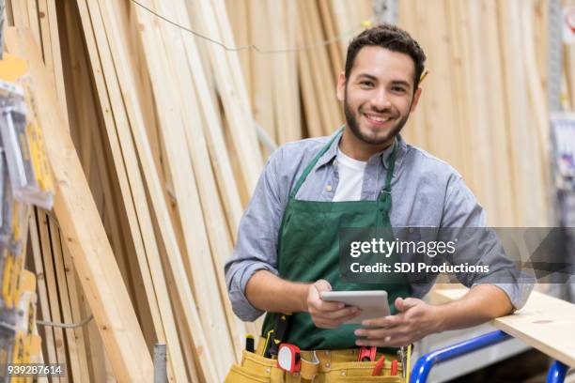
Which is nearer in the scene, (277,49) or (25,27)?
(25,27)

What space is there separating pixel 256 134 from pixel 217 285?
66 cm

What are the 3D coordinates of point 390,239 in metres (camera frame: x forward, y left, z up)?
(2.00, -0.27, -0.12)

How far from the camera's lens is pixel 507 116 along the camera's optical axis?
15.0 feet

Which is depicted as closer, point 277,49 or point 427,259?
point 427,259

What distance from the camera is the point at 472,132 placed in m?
4.30

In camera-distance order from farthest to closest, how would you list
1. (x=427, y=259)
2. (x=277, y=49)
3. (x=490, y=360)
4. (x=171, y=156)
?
(x=490, y=360), (x=277, y=49), (x=171, y=156), (x=427, y=259)

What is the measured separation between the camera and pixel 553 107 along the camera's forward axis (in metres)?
4.89

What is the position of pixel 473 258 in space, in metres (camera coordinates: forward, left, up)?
(2.01, -0.48, -0.17)

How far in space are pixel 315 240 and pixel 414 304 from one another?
320mm

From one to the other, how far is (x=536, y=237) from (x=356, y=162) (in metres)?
0.52

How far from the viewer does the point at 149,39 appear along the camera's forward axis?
8.51 ft

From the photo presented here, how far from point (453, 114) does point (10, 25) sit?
103 inches

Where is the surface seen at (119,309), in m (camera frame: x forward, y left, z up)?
(2.11, 0.46, -0.32)

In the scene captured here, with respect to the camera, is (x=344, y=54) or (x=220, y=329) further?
(x=344, y=54)

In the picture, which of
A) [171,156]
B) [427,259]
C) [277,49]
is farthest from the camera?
[277,49]

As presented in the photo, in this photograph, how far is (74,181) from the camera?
84.8 inches

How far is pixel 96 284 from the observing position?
2.09m

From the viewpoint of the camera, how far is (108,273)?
6.96 feet

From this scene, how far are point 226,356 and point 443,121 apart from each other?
2.05 m

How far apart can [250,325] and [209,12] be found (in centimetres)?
114

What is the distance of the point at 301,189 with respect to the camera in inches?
81.0

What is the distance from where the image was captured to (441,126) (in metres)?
4.12
